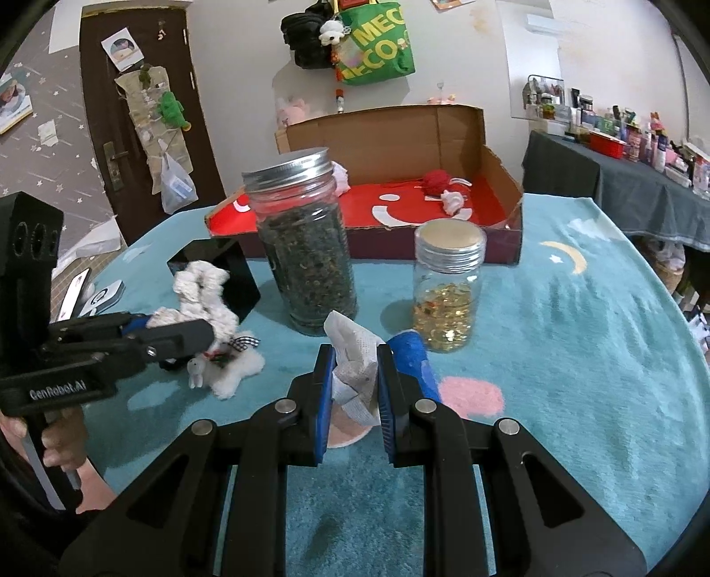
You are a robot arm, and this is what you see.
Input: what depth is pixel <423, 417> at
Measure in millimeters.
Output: 71mm
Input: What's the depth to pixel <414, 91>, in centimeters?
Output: 100.9cm
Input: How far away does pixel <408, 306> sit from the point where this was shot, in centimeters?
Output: 21.2cm
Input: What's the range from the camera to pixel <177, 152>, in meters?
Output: 1.182m
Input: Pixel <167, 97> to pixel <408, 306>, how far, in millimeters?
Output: 1644mm
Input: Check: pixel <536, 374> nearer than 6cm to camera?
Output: nope
